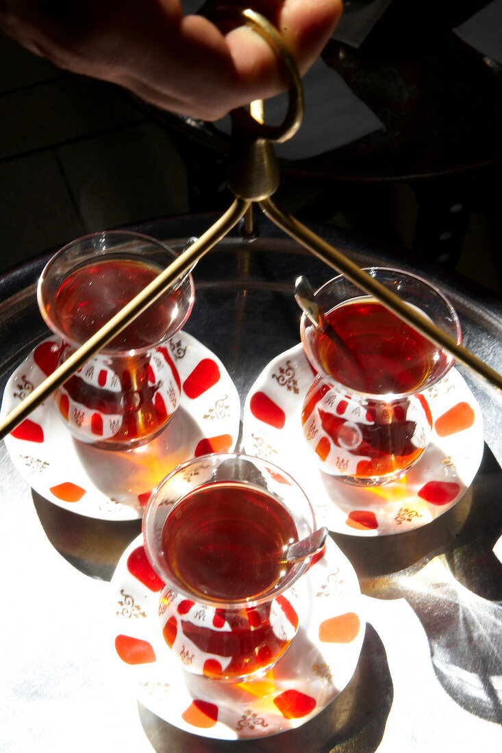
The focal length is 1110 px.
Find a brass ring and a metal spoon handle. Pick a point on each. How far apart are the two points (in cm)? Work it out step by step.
Brass ring: at (285, 68), depth ~ 31.2 cm
Metal spoon handle: at (307, 546), depth ~ 42.8 cm
Offset in the image plane ~ 15.3 cm
Depth offset = 42.8 - 31.2 = 11.6 cm
Distance = sqrt(offset in the image plane**2 + depth offset**2) = sqrt(15.3**2 + 11.6**2) = 19.2 cm
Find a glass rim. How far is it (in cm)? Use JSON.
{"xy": [204, 596], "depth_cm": 43.7}
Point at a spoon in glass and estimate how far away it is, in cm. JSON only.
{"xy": [324, 325], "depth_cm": 48.5}
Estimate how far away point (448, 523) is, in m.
0.52
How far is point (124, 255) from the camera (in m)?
0.52
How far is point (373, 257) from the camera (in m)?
0.61
